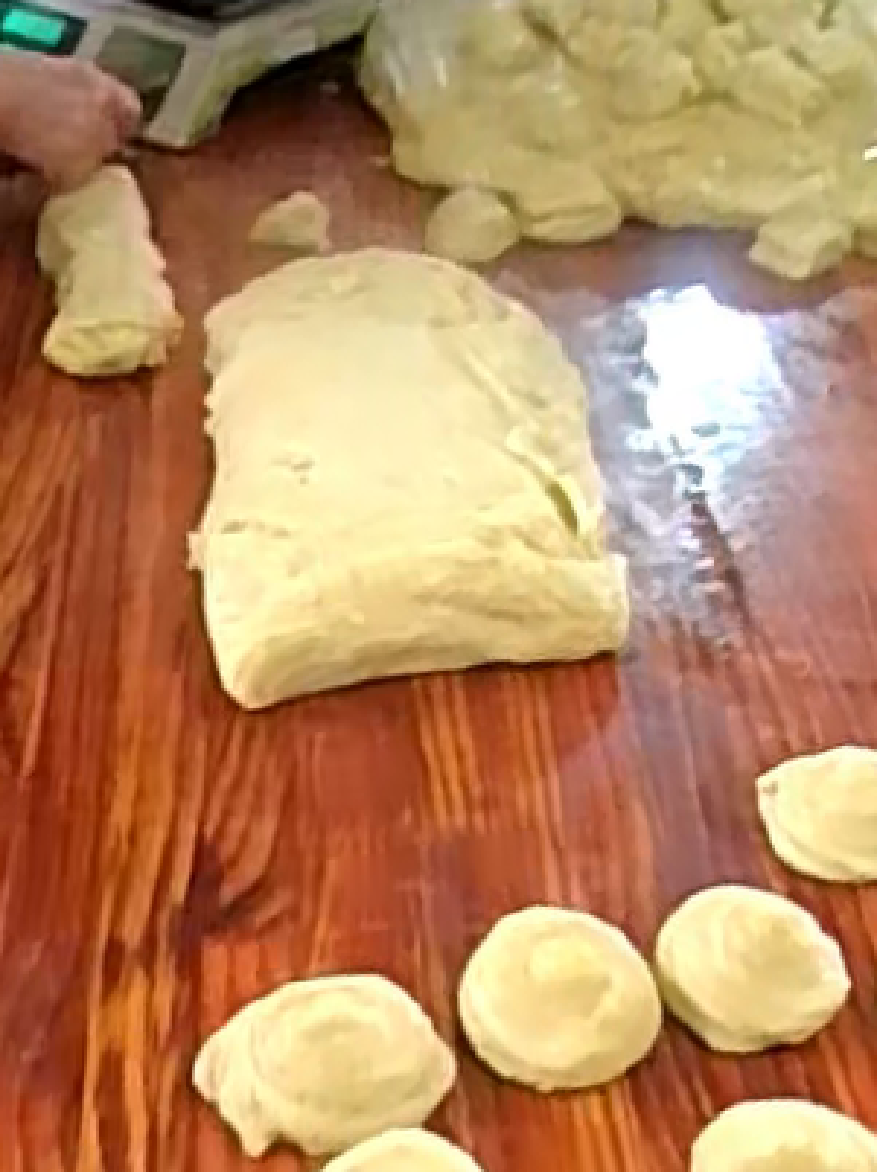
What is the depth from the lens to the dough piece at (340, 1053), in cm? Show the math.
Edges: (193, 1065), (457, 1065)
Physical size across the line of sight ≈ 10.3 cm
Size in the image = 457 − 193 = 264 px
Focal length ≈ 1840 px
Depth = focal length × physical size / size in the image = 1840 × 10.3 / 264 = 71.8 cm
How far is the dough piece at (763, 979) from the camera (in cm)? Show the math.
Edges: (654, 972), (849, 972)
Physical size across the line of sight ≈ 8.1 cm
Size in the image = 849 − 654 = 195 px
Depth = focal length × physical size / size in the image = 1840 × 8.1 / 195 = 76.4 cm
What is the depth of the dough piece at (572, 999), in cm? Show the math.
Edges: (457, 999), (661, 999)
Physical size across the line of sight ≈ 8.5 cm
Size in the image = 661 − 457 = 204 px
Depth = focal length × physical size / size in the image = 1840 × 8.5 / 204 = 76.7 cm
